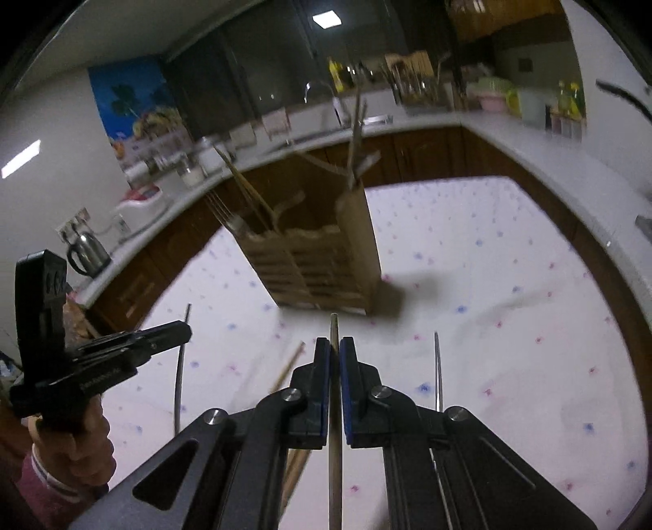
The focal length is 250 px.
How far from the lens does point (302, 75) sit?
143.8cm

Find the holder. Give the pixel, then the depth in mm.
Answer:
[322, 264], 263 mm

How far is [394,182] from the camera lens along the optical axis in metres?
1.231

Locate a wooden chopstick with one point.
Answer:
[334,326]

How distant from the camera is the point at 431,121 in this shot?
1.000 m

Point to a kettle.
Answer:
(88, 252)

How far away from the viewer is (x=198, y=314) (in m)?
0.394

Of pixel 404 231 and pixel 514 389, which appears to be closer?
pixel 514 389

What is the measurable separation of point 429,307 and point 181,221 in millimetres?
1311

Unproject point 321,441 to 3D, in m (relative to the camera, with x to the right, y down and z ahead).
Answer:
(-0.003, 0.049, 0.065)

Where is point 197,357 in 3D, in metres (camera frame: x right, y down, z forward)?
(-0.195, 0.113, 0.315)

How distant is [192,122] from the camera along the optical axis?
1791 millimetres

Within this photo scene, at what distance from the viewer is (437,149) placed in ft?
3.437

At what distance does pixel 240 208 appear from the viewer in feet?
5.022

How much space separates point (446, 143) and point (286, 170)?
111.2 cm

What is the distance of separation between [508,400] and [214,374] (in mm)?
333

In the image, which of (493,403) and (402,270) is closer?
(493,403)

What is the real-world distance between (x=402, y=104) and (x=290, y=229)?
147.2 cm

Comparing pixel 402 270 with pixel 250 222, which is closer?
pixel 250 222

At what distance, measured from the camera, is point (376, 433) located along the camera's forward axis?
0.064 m
